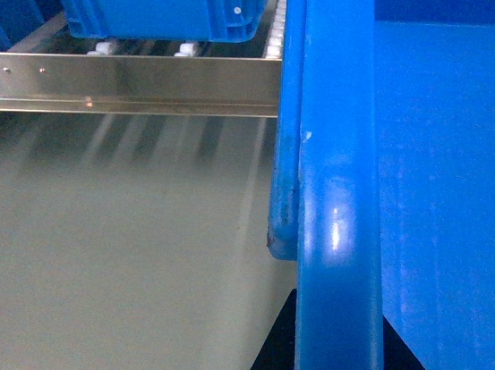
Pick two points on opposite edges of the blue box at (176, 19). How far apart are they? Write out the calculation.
Physical size ≈ 31.0 cm
Edge pixels: (68, 19), (260, 19)
Size in the image = 260 − 68 = 192 px
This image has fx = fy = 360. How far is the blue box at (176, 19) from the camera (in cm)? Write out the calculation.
Depth = focal length × physical size ÷ size in the image = 360 × 31.0 ÷ 192 = 58.1 cm
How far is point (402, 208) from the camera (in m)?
0.234
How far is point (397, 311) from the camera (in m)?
0.213
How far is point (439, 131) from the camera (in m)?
0.250
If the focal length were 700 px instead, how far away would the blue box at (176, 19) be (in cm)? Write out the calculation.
Depth = focal length × physical size ÷ size in the image = 700 × 31.0 ÷ 192 = 113.0 cm
